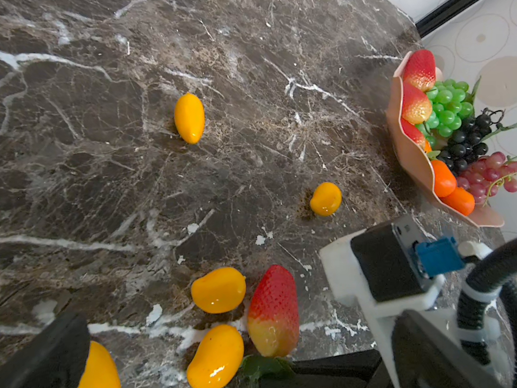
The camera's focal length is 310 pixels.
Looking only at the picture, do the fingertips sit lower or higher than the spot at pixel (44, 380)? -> Higher
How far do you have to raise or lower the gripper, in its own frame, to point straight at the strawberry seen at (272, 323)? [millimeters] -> 103 millimeters down
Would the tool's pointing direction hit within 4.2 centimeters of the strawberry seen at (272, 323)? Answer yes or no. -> No
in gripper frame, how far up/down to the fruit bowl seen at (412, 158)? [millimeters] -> 92 millimeters down
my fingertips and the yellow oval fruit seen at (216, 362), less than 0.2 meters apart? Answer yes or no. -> Yes
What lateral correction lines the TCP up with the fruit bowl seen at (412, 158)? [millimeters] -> 215 millimeters to the right
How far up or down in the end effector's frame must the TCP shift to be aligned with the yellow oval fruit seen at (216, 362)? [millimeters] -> 103 millimeters down
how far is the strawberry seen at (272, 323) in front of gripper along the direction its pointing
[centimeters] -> 7.8 centimeters
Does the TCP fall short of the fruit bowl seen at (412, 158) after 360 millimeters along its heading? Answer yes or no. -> No
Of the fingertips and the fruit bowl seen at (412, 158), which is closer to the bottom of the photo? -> The fingertips
